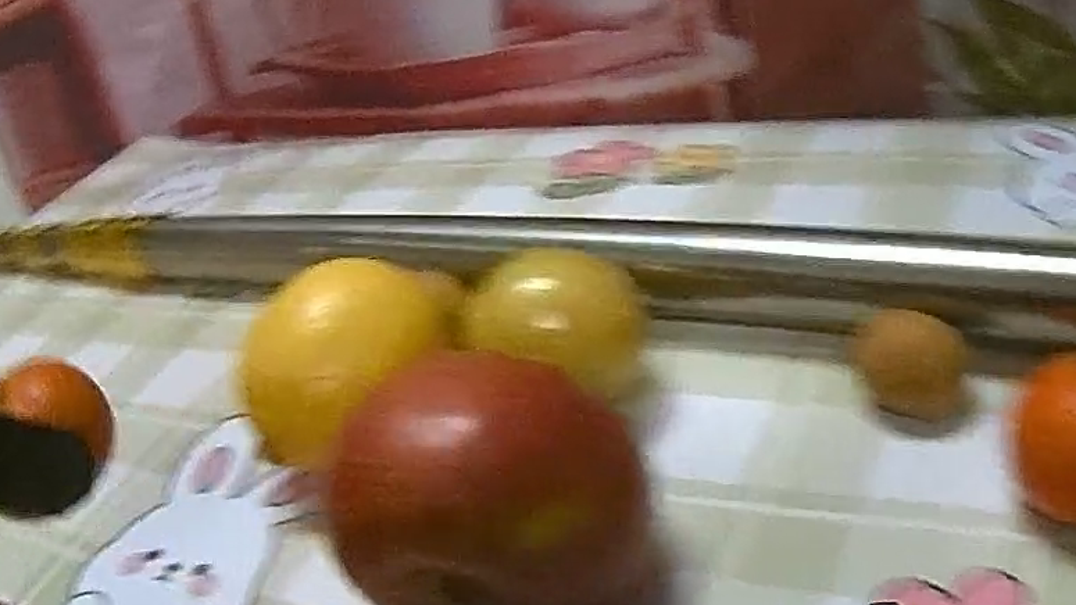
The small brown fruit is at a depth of twenty-seven centimetres.
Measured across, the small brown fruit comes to three centimetres.
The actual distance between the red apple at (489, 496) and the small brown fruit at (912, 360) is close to twelve centimetres.
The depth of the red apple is twenty-one centimetres.
